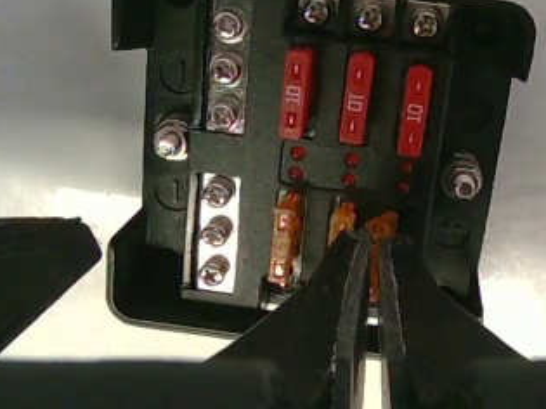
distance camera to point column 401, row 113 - 15 cm.
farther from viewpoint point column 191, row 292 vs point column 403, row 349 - Point column 191, row 292.
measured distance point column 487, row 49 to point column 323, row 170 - 5 cm.
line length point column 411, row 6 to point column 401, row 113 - 2 cm.
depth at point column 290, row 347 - 8 cm.
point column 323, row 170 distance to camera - 16 cm.
